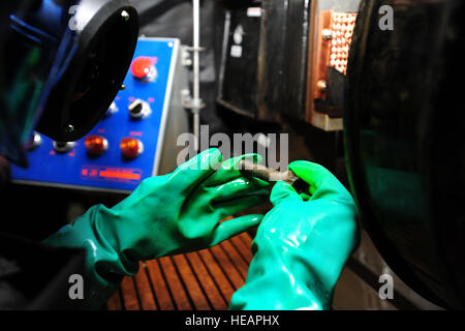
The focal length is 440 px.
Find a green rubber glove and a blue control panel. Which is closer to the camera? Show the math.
Green rubber glove: at (162, 219), depth ≈ 50.6 cm
Blue control panel: at (113, 129), depth ≈ 76.7 cm
Compare the depths: 50.6 < 76.7
Answer: green rubber glove
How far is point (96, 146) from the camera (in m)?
0.744
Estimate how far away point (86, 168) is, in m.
0.757
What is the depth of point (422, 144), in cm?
35.0
